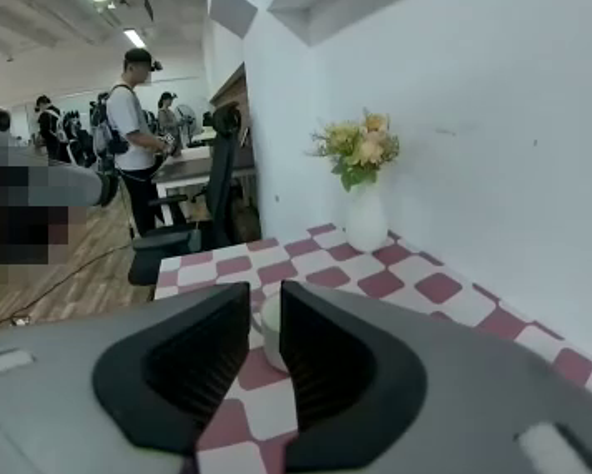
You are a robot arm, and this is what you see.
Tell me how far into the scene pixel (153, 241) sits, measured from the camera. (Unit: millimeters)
1051 mm

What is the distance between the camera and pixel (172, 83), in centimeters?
402.1 cm

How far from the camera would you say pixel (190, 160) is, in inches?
77.0 in

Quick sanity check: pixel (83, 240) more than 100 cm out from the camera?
yes

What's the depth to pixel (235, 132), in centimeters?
106.2 cm

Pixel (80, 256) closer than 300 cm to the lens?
yes

